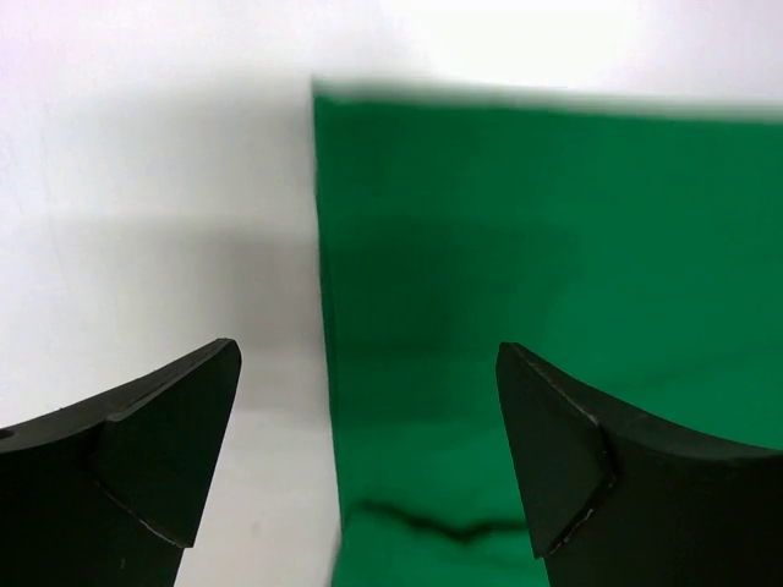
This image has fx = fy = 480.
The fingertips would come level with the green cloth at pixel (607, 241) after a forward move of 47 mm.
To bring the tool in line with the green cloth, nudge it right.
